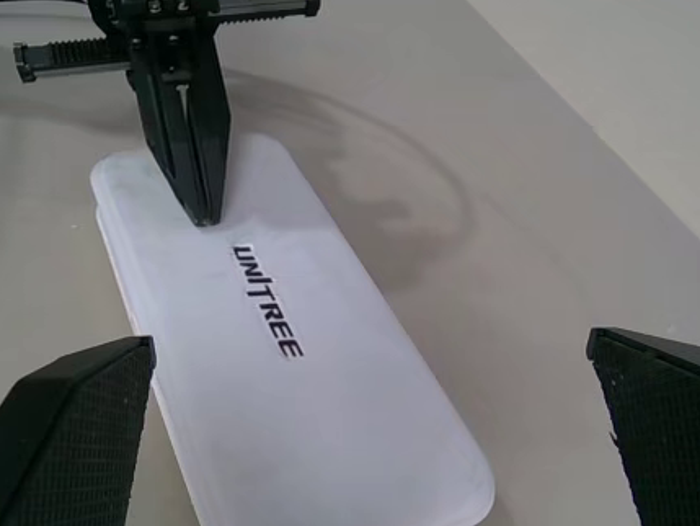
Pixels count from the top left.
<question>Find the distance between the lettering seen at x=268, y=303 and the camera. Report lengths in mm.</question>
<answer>233 millimeters</answer>
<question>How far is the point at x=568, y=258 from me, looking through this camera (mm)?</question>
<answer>312 millimeters</answer>
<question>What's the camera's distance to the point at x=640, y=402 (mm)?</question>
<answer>88 millimeters</answer>
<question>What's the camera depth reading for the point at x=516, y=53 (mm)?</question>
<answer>462 millimeters</answer>
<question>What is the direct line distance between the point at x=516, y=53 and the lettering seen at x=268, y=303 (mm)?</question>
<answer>316 millimeters</answer>
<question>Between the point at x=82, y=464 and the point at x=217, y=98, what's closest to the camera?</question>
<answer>the point at x=82, y=464</answer>
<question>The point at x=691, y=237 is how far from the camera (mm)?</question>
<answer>349 millimeters</answer>
